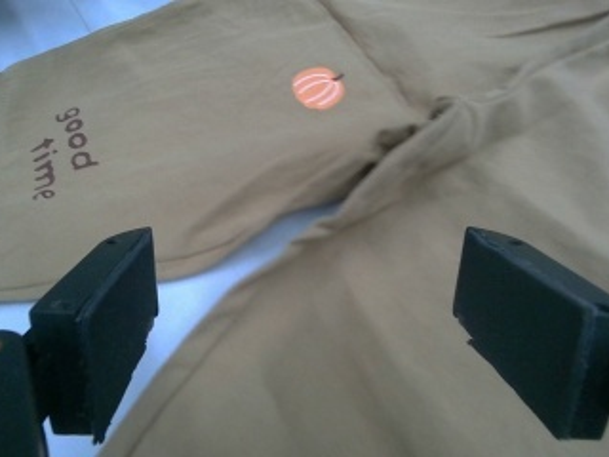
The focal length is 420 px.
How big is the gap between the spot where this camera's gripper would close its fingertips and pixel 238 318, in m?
0.050

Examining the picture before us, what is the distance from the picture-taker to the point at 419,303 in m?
0.148

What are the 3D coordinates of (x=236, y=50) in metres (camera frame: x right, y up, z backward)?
(-0.037, 0.096, -0.220)

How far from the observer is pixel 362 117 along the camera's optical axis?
7.55 inches

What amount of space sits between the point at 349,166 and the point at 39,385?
13.8 centimetres

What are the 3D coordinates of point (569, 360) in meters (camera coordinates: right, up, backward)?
(0.042, -0.021, -0.069)

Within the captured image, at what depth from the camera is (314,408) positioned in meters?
0.133

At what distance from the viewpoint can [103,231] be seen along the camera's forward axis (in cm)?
16.6

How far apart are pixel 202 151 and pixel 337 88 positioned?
2.82 inches

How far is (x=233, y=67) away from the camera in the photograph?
21.3 centimetres

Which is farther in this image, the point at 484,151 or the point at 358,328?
the point at 484,151

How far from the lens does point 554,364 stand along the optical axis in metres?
0.072

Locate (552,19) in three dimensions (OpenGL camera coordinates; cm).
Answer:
(13.2, 11.1, -23.2)

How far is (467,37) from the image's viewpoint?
0.224 m

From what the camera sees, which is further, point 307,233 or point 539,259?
point 307,233

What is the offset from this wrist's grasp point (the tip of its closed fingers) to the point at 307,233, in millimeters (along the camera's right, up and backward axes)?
(2, 5, -38)

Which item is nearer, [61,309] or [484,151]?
[61,309]

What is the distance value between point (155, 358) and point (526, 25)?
247 mm

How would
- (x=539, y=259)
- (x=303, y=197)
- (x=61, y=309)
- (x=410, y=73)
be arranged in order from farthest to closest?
(x=410, y=73), (x=303, y=197), (x=539, y=259), (x=61, y=309)

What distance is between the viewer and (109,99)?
20.4 cm

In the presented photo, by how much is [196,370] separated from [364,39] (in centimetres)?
17.8

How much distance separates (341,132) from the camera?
0.188 metres

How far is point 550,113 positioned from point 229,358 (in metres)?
0.164

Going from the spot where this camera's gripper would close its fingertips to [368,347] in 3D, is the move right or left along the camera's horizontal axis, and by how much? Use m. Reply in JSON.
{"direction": "right", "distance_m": 0.023}

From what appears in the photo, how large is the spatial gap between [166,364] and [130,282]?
72mm

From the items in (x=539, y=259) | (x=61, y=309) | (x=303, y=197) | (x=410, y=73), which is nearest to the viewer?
(x=61, y=309)

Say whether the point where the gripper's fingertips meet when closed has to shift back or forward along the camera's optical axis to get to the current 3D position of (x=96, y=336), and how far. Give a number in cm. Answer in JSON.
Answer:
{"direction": "back", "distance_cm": 4.8}
